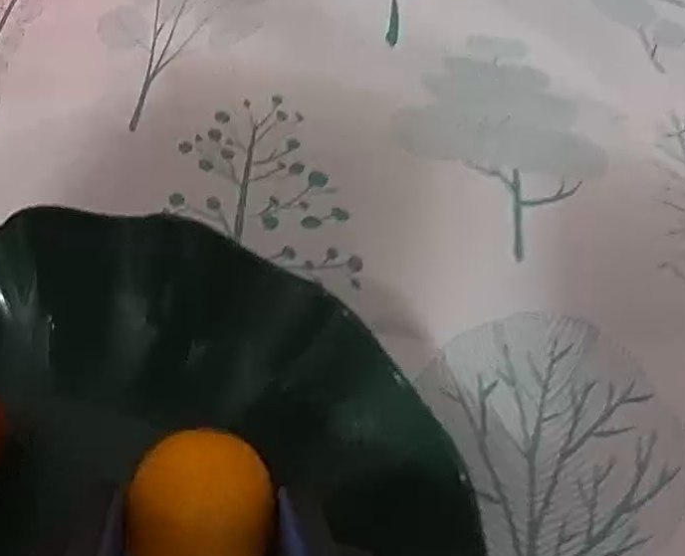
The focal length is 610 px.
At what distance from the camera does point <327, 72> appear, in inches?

About 8.5 in.

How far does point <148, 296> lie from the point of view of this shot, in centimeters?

About 15.8 cm.

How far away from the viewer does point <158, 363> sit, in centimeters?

About 15.6 cm.

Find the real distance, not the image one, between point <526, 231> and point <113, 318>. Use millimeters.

About 127 mm.

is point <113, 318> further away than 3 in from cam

Yes.

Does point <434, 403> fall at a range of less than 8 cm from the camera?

No.

